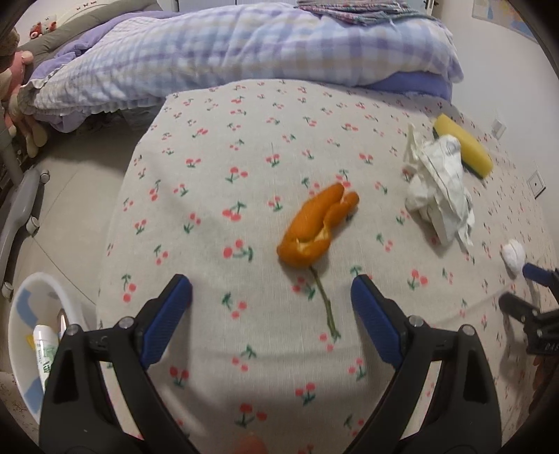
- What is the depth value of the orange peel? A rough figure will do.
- Approximately 11 cm.
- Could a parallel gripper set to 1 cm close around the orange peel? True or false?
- false
